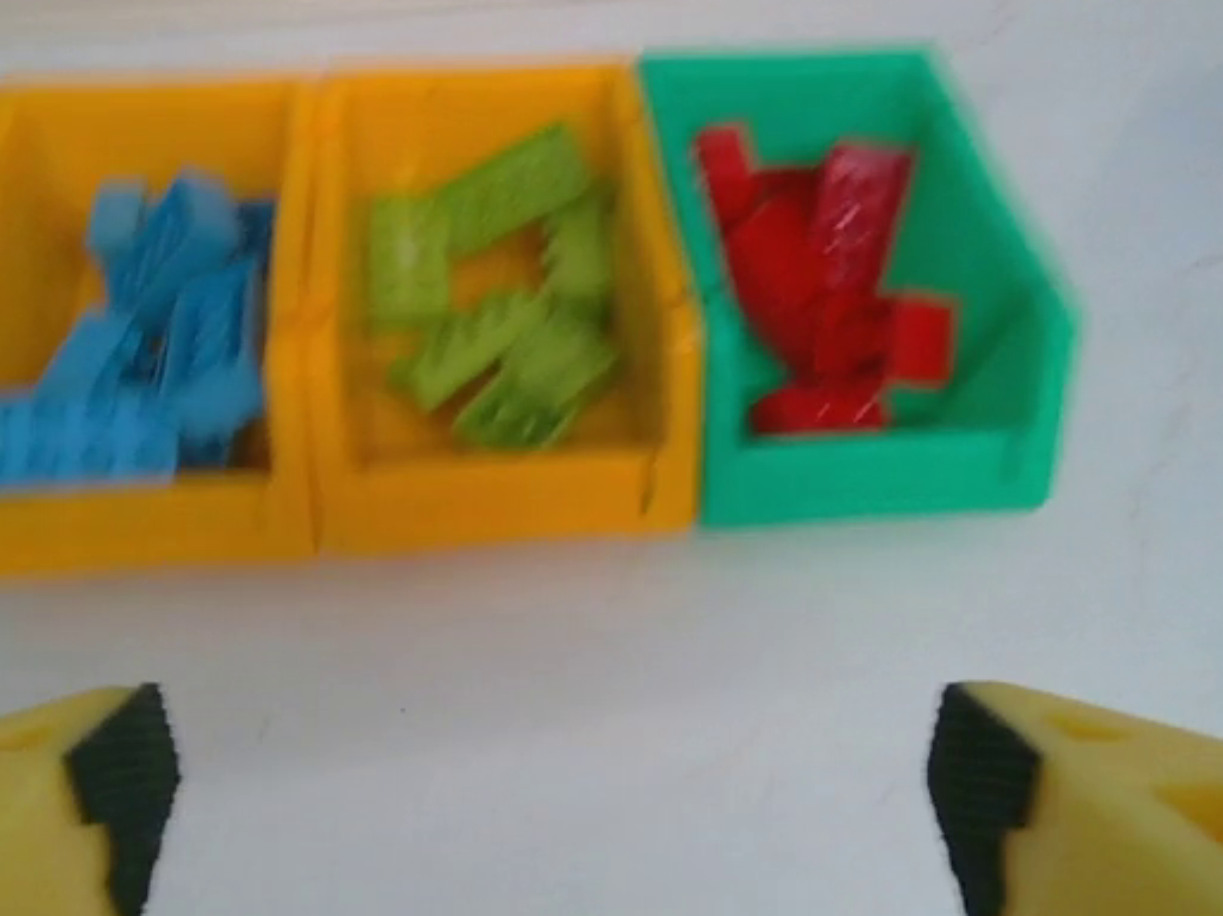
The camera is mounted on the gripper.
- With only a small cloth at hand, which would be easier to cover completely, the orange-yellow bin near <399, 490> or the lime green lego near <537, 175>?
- the lime green lego
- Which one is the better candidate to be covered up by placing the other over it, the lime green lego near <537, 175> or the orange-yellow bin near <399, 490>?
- the lime green lego
